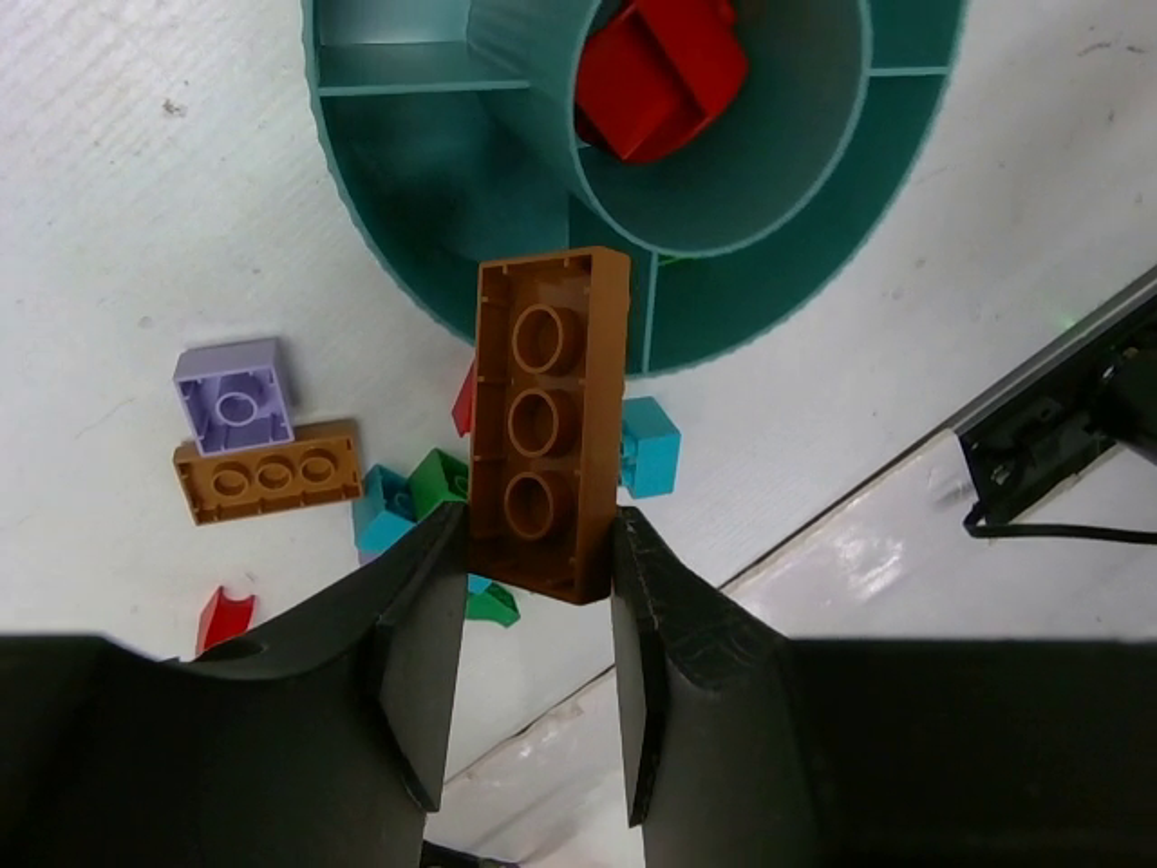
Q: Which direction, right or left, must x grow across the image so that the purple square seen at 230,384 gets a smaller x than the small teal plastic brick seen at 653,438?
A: right
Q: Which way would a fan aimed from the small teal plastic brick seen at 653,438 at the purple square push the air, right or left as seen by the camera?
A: left
